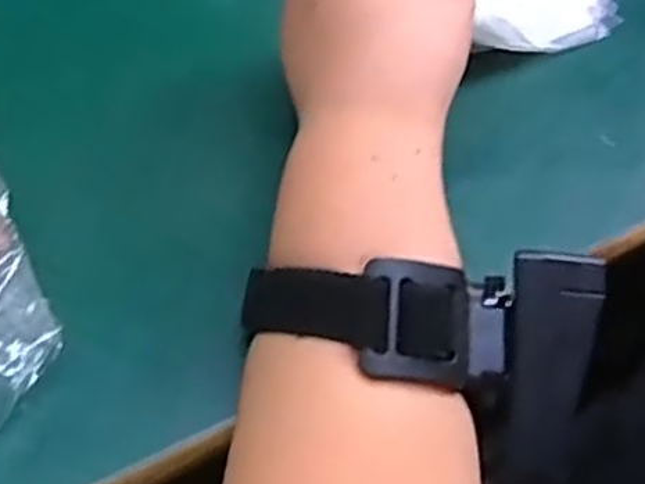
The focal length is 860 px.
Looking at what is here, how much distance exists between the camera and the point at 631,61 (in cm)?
40.9

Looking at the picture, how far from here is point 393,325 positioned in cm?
25.8

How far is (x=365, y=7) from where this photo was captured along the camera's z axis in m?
0.297

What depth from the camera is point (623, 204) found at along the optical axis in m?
0.362

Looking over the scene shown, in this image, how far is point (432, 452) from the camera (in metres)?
0.277

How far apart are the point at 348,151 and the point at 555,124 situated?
0.445 feet

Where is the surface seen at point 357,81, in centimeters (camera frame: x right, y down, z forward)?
(1.2, -5.5, 29.0)

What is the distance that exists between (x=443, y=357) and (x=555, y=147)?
14.8 cm

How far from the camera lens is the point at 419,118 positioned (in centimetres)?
29.2

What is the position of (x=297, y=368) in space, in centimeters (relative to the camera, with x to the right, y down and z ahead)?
(-0.8, 3.9, 28.2)

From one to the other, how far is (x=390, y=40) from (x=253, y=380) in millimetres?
124

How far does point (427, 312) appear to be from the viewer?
0.856 ft

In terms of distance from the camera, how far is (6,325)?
300mm

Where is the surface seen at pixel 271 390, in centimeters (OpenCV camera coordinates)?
(-1.7, 4.6, 27.9)

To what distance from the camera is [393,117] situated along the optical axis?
0.946 feet
